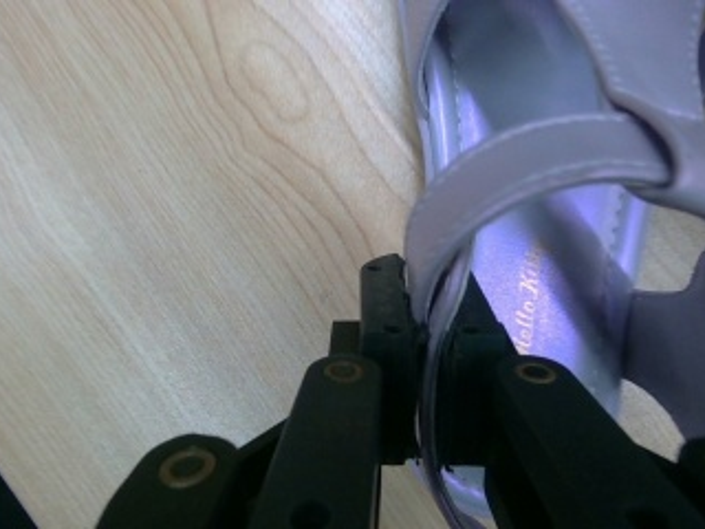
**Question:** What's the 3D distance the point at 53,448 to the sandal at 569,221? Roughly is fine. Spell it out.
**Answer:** fifteen centimetres

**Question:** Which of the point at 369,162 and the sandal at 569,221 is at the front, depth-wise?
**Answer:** the sandal at 569,221

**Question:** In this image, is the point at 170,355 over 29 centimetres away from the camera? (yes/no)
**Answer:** no

